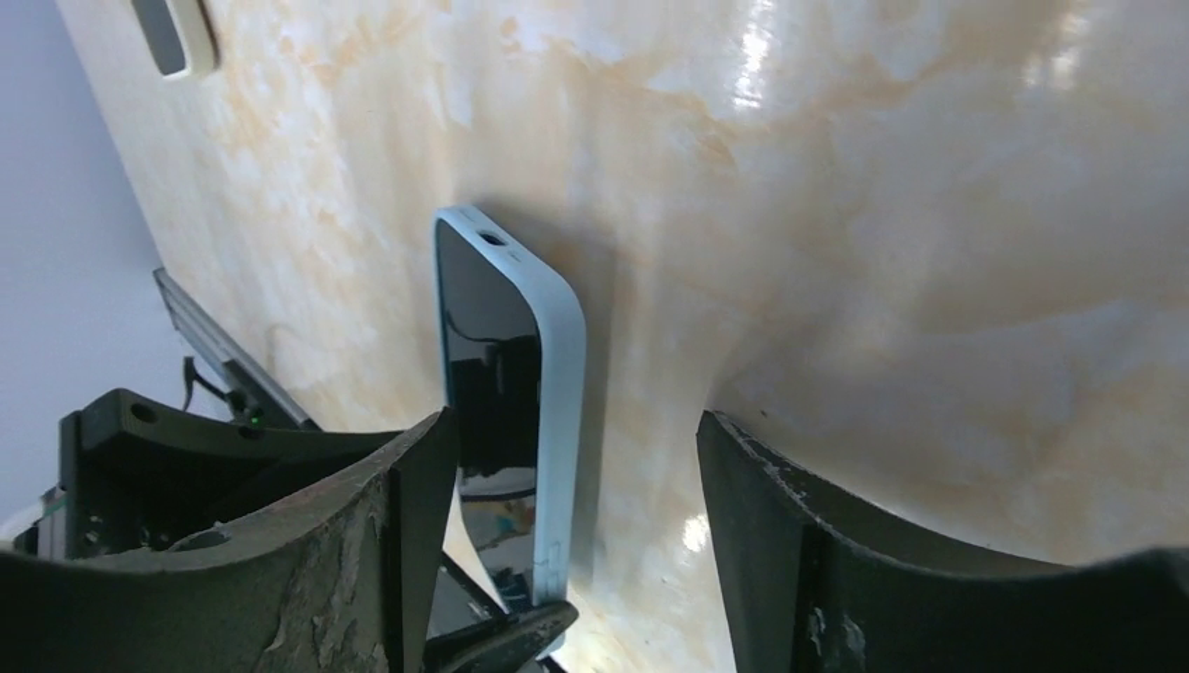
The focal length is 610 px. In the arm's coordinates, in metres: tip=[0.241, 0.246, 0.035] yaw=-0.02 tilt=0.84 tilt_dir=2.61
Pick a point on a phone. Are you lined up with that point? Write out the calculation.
Phone: at (509, 311)
Going straight down, the gripper lands at: (642, 386)
Error right in the image ≈ -0.027 m
Error up in the image ≈ 0.020 m
Image right, in the arm's axes = (cos(yaw), sin(yaw)) = (cos(-0.02), sin(-0.02)) = (1.000, -0.020)
Image up, in the arm's axes = (-sin(yaw), cos(yaw)) = (0.020, 1.000)
Move = error right · image right + error up · image up = -0.027 · (1.000, -0.020) + 0.020 · (0.020, 1.000) = (-0.027, 0.021) m
Target = tip + move = (0.241, 0.246) + (-0.027, 0.021) = (0.214, 0.267) m
Distance to move = √((-0.027)² + 0.021²) = 0.034 m
Lined up (within 0.02 m)? 0.034 ≥ 0.02, so no
